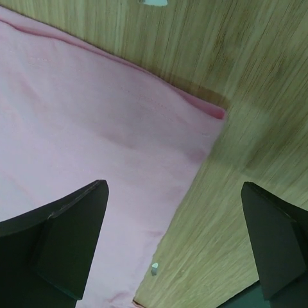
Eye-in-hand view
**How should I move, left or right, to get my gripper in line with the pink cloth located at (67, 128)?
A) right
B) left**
B

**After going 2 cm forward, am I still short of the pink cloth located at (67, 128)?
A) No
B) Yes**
B

